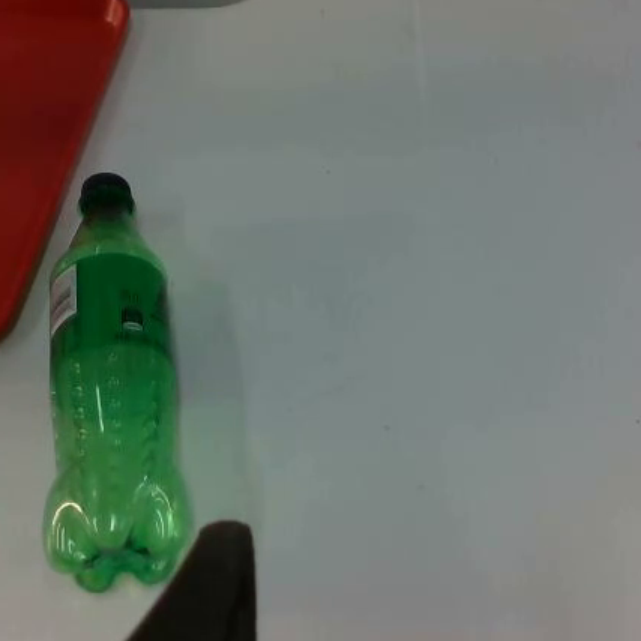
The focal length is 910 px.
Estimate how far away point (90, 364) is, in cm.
41.2
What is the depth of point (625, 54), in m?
0.652
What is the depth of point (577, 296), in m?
0.507
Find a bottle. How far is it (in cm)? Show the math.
Location: (117, 506)
Edge pixels: (51, 382), (176, 382)
Size in the image = 176 - 51 = 125 px
Real size ~ 5.7 cm
Distance = focal length * real size / size in the image = 910 * 5.7 / 125 = 41.5 cm
